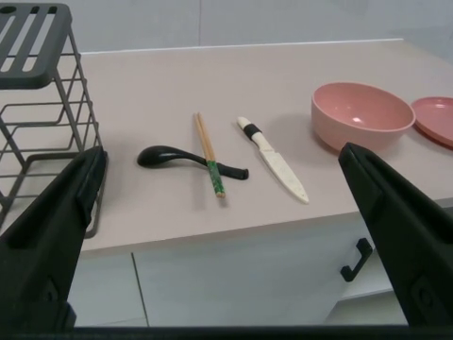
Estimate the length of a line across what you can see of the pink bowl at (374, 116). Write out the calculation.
True span ≈ 14.9 cm
Opposite edges: (311, 115), (414, 118)
Span in pixels = √((414 - 311)² + (118 - 115)²) = 103 px
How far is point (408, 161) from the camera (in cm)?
48.9
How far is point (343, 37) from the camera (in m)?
0.90
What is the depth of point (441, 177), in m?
0.46
